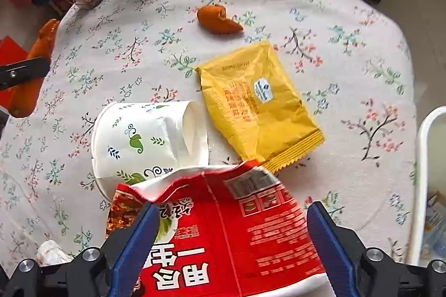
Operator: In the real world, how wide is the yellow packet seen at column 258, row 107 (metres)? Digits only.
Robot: 0.069
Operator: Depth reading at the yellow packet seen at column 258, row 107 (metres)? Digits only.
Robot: 0.192
